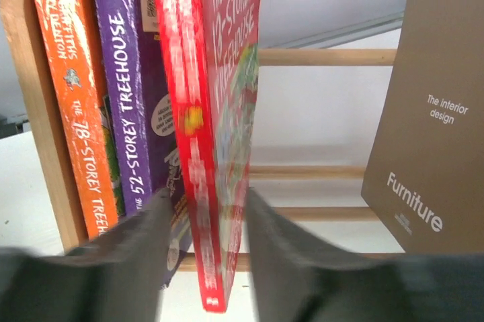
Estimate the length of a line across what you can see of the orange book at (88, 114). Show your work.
True span ~ 2.4 cm
Opposite edges: (61, 120), (106, 111)
Apparent span = sqrt((106 - 61)**2 + (120 - 111)**2) = 46 px
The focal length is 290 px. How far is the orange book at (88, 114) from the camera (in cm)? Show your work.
Distance = focal length * true span / apparent span = 290 * 2.4 / 46 = 15.1 cm
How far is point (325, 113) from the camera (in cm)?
38.3
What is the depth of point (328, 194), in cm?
34.2
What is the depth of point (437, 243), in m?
0.200
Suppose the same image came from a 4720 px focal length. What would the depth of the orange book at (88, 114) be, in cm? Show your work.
Distance = focal length * true span / apparent span = 4720 * 2.4 / 46 = 246.3 cm
